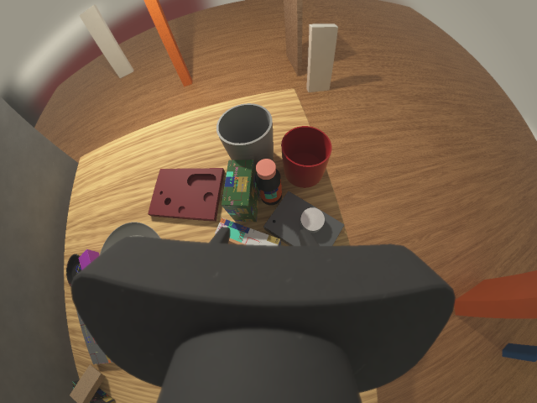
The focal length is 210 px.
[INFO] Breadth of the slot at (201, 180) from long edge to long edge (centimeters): 3cm
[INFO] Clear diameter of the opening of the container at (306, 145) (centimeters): 8cm
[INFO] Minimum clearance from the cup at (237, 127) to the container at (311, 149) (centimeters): 2cm
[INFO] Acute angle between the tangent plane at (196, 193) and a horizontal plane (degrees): 0°
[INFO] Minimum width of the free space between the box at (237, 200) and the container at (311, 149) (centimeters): 5cm
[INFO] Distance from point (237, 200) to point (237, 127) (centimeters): 17cm
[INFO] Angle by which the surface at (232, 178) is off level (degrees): 0°
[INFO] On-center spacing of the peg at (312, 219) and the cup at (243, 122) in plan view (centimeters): 19cm
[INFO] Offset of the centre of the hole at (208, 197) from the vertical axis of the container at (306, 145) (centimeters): 20cm
